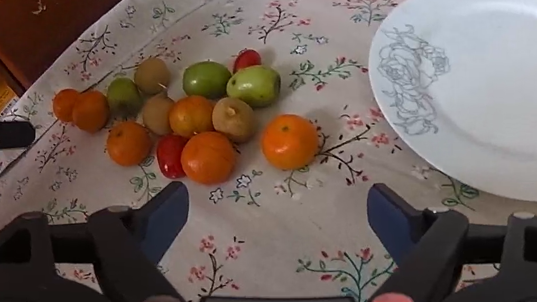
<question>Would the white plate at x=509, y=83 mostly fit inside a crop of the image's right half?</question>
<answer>yes</answer>
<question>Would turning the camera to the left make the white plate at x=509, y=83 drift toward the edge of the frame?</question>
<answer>yes</answer>
